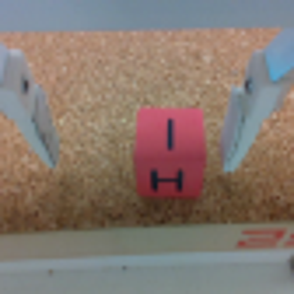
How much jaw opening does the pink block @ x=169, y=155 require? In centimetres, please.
Approximately 3.4 centimetres.

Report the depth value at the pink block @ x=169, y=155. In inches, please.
Estimated at 7.0 inches.

